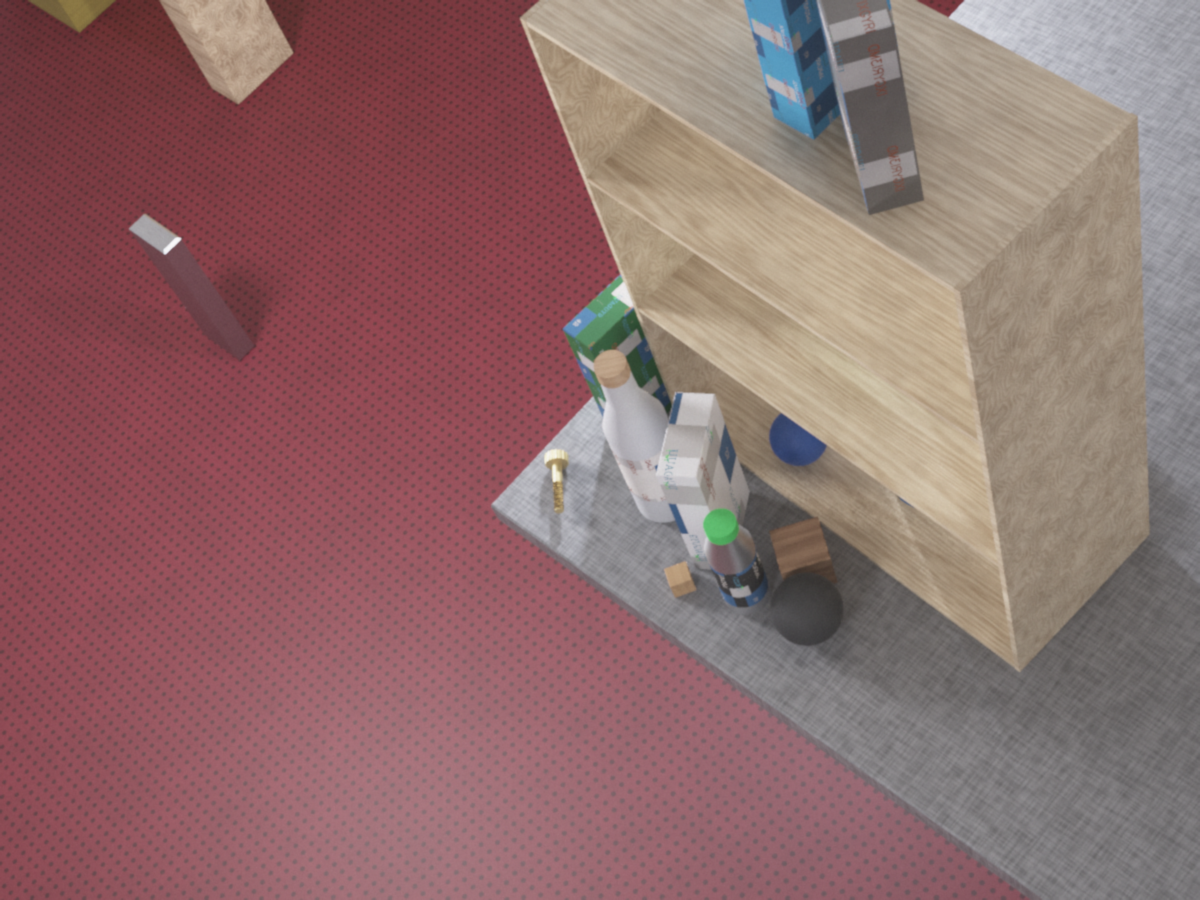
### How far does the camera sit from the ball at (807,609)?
It's roughly 1.73 meters from the lens.

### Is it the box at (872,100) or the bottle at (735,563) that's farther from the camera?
The bottle is deeper.

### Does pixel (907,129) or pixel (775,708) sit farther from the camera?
pixel (775,708)

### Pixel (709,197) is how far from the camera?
Looks like 1.59 meters.

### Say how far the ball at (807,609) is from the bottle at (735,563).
My estimate is 0.08 meters.

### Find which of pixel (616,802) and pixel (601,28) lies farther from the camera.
I think pixel (616,802).

